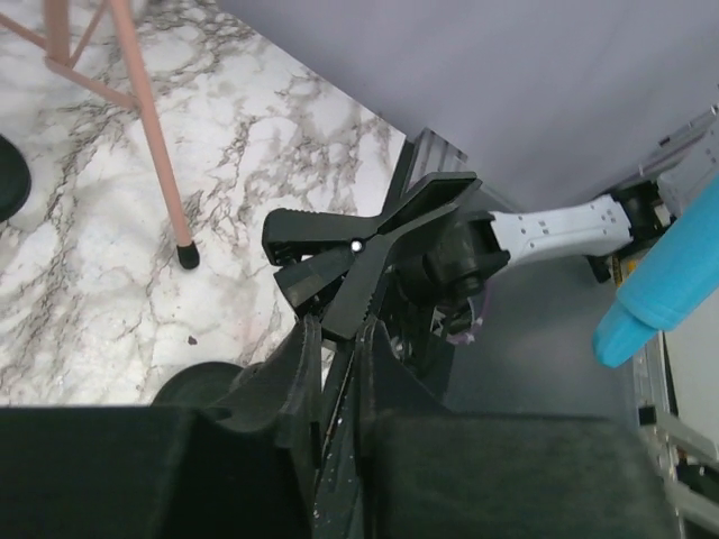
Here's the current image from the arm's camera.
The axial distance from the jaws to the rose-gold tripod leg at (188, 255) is 0.206 metres.
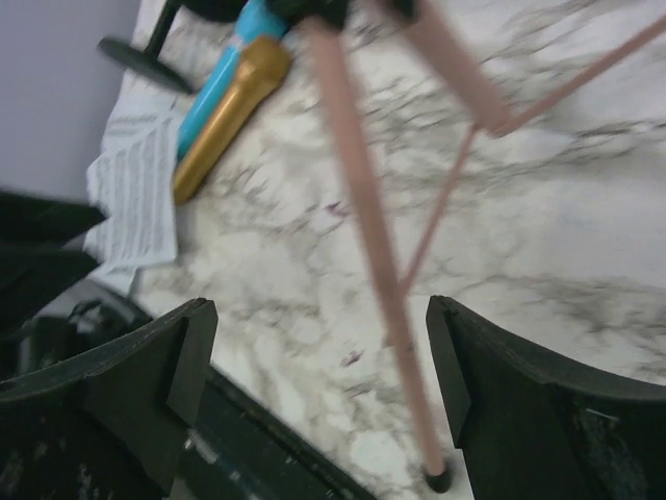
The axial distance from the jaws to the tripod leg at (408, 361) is 0.010 metres.
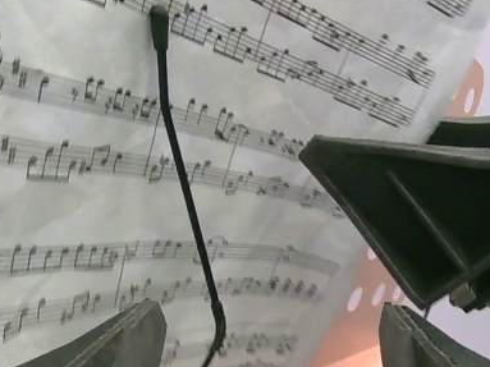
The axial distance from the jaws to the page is 0.026 metres.
